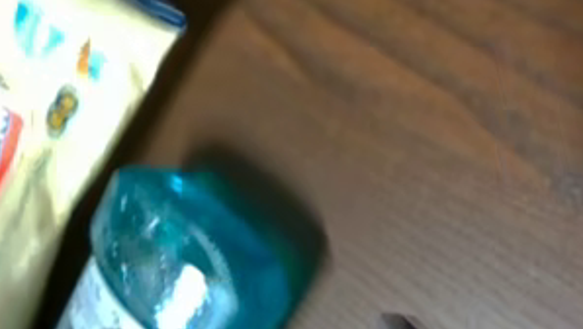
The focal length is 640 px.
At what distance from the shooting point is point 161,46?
0.23 meters

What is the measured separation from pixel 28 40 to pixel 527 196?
19.1cm

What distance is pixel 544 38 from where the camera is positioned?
0.17 meters

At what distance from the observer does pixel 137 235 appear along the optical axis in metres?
0.21

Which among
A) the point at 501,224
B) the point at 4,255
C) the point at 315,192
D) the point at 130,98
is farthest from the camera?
the point at 4,255

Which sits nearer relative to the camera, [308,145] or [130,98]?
[308,145]

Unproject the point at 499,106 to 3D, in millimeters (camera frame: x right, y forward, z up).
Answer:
(57, 180, 16)

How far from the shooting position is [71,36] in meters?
0.24

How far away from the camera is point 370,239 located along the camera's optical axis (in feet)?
0.65

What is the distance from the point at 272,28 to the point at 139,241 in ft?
0.29

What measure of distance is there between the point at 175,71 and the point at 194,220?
77 millimetres

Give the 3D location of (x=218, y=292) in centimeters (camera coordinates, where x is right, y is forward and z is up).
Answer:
(-2.2, 18.9, -3.8)

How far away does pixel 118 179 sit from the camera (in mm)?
220

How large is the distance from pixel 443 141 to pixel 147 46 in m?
0.11

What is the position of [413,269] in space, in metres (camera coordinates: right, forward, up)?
(0.035, 0.191, -0.031)

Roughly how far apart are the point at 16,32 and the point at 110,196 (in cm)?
8.5

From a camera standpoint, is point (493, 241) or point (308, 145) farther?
point (308, 145)

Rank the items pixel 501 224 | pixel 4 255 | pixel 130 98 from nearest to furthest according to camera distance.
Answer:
1. pixel 501 224
2. pixel 130 98
3. pixel 4 255

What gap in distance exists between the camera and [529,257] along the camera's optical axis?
17.3 centimetres

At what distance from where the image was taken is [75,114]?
0.24 metres

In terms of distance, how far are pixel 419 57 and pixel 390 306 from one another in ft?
0.25

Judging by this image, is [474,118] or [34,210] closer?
[474,118]

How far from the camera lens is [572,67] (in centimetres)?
17.1
